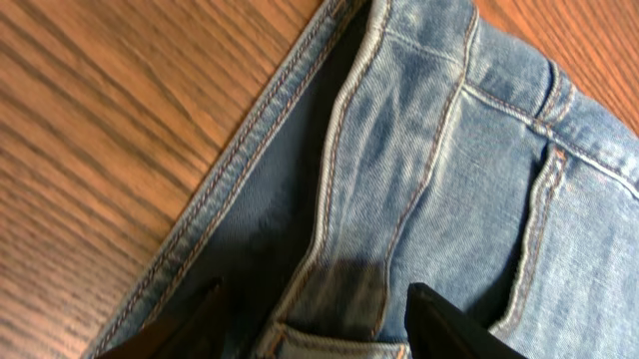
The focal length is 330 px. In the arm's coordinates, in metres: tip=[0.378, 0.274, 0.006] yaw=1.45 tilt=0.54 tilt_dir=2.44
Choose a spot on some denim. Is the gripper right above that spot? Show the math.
Denim: at (424, 165)
Going straight down, the gripper lands at: (312, 289)
Error right in the picture ≈ 0.037 m
Error up in the picture ≈ 0.039 m
Picture right, in the arm's axes = (cos(yaw), sin(yaw)) = (cos(1.45), sin(1.45)) = (0.121, 0.993)
Picture up, in the arm's axes = (-sin(yaw), cos(yaw)) = (-0.993, 0.121)
Move = error right · picture right + error up · picture up = 0.037 · (0.121, 0.993) + 0.039 · (-0.993, 0.121) = (-0.034, 0.041) m
Target = tip + move = (0.378, 0.274) + (-0.034, 0.041) = (0.344, 0.315) m
Length of the move = √((-0.034)² + 0.041²) = 0.053 m
Lined up (within 0.02 m)? 0.053 ≥ 0.02, so no
